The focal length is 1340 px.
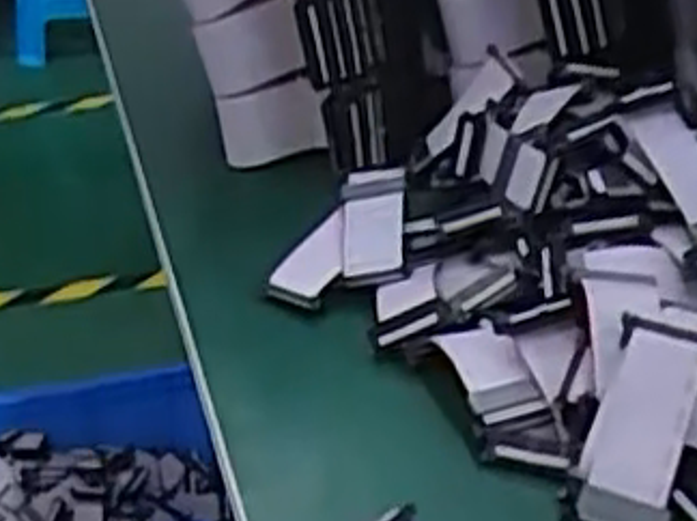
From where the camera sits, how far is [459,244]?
0.751 m

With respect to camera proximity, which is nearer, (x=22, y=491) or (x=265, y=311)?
(x=265, y=311)

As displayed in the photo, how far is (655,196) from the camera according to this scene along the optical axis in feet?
2.272

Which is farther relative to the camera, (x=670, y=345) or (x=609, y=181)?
(x=609, y=181)

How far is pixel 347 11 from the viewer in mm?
815

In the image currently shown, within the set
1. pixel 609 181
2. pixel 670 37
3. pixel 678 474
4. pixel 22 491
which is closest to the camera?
pixel 678 474

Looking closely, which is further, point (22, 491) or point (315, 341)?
point (22, 491)

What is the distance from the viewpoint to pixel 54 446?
5.649 feet

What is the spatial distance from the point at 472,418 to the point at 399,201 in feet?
0.586

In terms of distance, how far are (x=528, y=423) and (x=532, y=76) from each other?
0.310 meters

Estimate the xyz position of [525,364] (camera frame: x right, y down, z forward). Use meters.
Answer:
(0.083, 0.049, 0.638)

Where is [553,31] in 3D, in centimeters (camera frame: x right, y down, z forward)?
(12.9, -14.5, 85.2)

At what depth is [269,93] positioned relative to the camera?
0.886 metres

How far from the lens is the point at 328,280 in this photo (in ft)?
2.444

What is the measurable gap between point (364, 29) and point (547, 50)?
0.124 m

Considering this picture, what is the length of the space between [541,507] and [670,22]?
0.410m

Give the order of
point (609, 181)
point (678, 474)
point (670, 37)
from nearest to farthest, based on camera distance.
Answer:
point (678, 474)
point (609, 181)
point (670, 37)

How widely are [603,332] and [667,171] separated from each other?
12.1 cm

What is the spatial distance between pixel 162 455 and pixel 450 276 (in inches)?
41.53

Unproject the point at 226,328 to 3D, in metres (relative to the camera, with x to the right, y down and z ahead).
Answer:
(-0.069, 0.038, 0.756)

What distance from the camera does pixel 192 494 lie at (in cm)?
170.5

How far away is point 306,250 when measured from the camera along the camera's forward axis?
744 mm

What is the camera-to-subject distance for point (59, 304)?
8.038 feet
